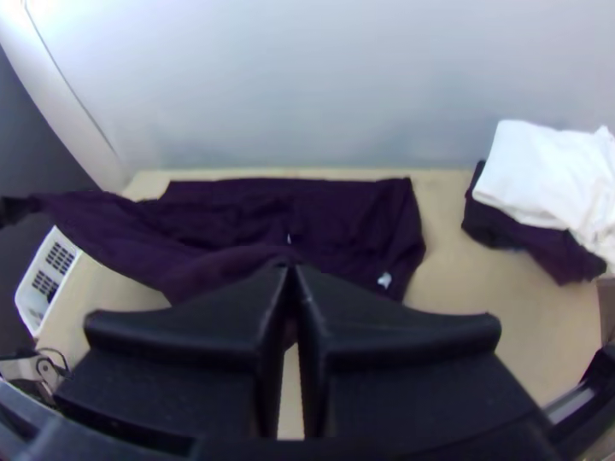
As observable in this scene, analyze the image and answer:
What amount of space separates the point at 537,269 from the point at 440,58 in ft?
1.375

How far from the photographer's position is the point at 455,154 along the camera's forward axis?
62.2 cm

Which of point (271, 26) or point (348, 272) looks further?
point (271, 26)

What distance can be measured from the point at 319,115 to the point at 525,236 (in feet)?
1.701

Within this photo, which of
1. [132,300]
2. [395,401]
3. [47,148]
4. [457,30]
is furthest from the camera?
[47,148]

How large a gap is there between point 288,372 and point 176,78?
0.758 m

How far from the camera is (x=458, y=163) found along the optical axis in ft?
2.101

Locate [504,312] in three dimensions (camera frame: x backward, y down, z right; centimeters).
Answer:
(-34.6, 12.7, 28.5)

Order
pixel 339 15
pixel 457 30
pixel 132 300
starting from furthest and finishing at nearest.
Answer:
pixel 132 300
pixel 339 15
pixel 457 30

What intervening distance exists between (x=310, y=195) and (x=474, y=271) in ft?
1.051

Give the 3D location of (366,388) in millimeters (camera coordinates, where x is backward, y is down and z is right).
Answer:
(-38, 23, 9)

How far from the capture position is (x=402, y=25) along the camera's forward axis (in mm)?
420

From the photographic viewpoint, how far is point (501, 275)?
37.8 centimetres

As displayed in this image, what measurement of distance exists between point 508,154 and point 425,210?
0.181 m

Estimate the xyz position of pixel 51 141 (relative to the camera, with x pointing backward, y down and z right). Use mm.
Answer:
(-1151, -462, -1478)

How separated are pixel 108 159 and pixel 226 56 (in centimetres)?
99.2

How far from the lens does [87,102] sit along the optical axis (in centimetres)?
86.0

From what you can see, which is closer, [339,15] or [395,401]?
[395,401]

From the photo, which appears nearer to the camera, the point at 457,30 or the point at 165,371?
the point at 165,371

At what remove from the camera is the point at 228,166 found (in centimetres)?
92.6

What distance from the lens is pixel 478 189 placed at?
0.381m

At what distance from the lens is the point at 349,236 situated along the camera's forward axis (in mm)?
476

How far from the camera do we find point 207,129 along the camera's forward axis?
809 millimetres
